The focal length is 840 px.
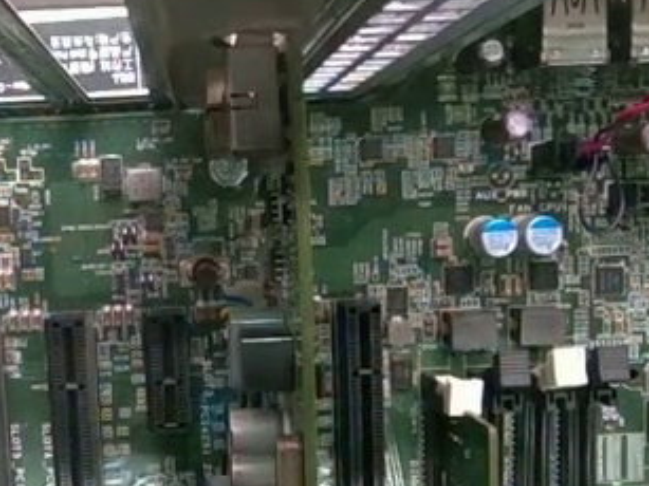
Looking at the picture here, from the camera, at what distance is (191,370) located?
0.179m

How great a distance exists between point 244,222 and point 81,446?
60mm

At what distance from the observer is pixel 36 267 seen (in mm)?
172

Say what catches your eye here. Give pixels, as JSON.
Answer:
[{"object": "gpu", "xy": [267, 459]}]

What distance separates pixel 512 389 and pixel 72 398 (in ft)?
0.296

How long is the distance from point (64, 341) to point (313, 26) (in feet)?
0.290

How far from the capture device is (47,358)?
6.71 inches

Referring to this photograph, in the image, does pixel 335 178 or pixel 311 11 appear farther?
pixel 335 178

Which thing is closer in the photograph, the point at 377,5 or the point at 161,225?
the point at 377,5

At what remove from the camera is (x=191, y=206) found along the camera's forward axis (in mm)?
178

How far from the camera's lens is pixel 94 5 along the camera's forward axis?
9.6 centimetres

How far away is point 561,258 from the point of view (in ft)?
0.631

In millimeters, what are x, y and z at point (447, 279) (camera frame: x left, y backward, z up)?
(-26, -187, -8)

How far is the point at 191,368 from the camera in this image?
7.05 inches

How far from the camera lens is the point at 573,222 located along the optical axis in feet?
0.632

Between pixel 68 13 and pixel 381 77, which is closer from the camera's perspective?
pixel 68 13

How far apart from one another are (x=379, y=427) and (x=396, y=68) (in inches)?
2.98

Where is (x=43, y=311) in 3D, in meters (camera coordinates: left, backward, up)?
(0.061, -0.173, -0.015)
